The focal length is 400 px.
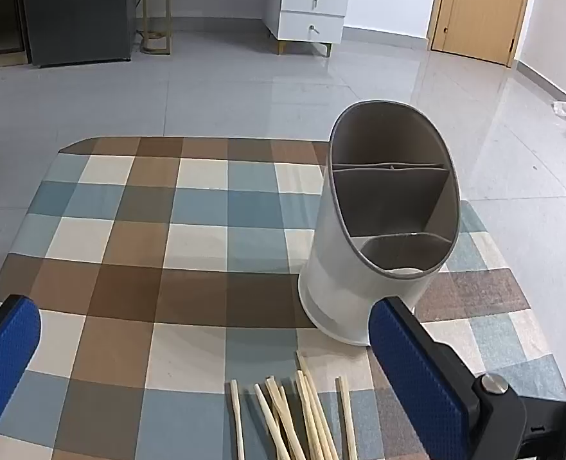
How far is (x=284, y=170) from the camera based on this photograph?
511mm

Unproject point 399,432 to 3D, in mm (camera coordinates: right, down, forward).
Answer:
(102, 164, 284)

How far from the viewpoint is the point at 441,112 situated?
5.332 ft

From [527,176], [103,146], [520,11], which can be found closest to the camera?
[103,146]

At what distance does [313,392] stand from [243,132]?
3.426 feet

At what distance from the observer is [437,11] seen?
2217mm

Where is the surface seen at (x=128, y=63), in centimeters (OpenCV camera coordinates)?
(-67.2, -74.4, 155.5)

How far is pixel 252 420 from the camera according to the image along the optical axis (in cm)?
27.7

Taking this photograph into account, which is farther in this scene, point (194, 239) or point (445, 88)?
point (445, 88)

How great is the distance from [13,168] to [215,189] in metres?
0.838

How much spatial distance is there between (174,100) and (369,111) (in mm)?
1201

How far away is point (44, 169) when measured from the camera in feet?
3.118

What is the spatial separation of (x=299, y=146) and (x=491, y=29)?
2.749m

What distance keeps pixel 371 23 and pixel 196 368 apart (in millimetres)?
2452

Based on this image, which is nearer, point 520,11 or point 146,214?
point 146,214

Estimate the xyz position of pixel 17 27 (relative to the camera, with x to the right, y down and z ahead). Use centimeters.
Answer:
(-118.7, -92.9, 133.6)

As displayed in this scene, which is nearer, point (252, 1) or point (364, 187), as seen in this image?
point (364, 187)

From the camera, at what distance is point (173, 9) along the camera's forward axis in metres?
1.890

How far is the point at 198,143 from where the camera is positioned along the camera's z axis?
0.529 m

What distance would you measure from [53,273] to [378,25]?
2465 mm

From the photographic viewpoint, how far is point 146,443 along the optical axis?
0.808ft

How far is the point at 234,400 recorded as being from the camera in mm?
284

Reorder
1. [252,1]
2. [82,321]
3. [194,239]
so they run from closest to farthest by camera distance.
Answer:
1. [82,321]
2. [194,239]
3. [252,1]
